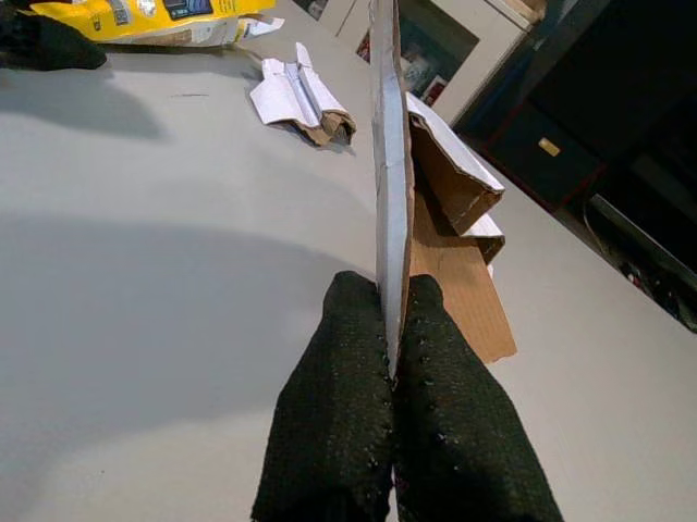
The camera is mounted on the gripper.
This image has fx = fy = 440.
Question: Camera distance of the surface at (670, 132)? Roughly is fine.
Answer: About 36 inches from the camera.

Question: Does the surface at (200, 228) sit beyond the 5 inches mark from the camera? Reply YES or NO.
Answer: YES.

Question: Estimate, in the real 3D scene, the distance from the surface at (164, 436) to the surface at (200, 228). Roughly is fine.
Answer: 5 inches

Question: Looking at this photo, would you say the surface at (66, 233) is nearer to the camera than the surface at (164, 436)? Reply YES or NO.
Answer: NO.

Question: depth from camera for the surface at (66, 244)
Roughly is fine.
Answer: Estimated at 7 inches.

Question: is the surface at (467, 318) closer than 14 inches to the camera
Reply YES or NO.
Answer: YES.

